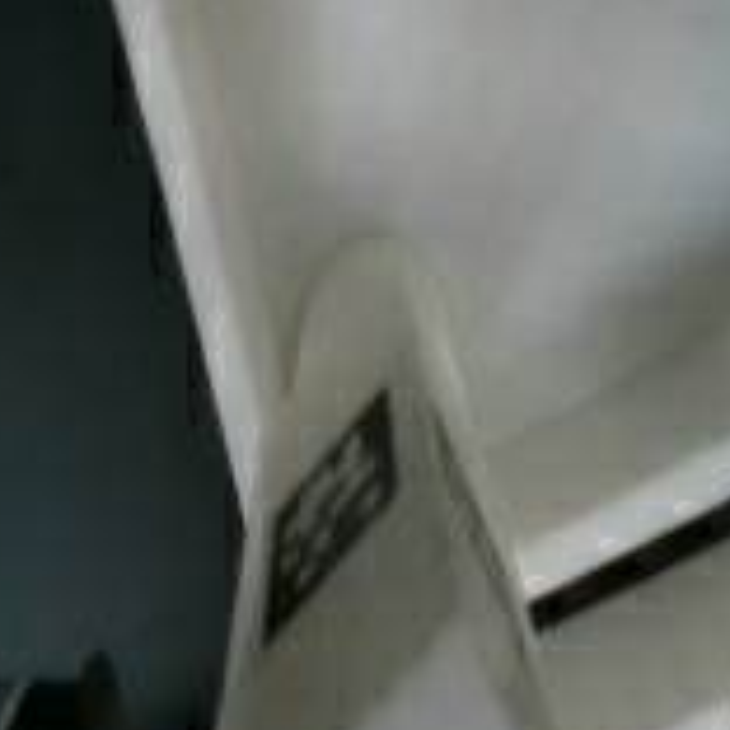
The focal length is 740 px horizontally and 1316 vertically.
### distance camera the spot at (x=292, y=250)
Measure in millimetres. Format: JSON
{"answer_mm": 153}

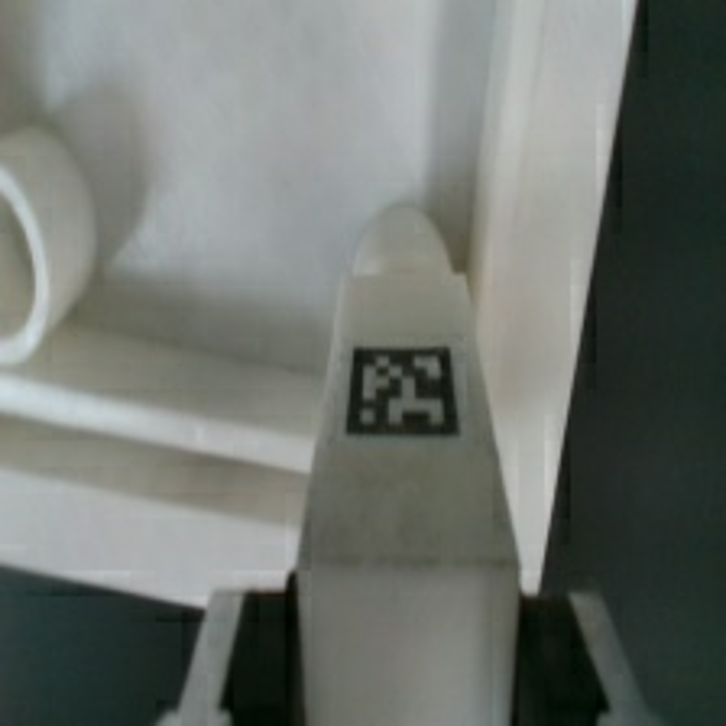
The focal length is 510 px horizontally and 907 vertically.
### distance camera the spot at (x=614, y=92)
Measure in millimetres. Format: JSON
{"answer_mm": 121}

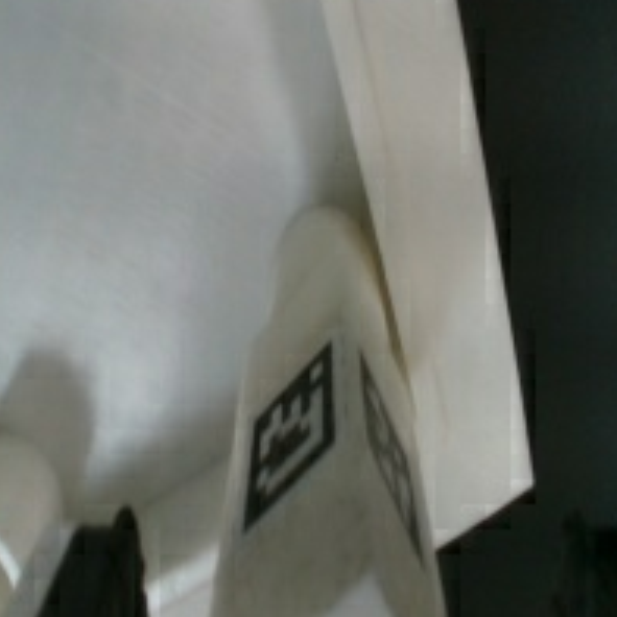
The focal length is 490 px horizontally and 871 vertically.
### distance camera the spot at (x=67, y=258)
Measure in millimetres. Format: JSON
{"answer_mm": 153}

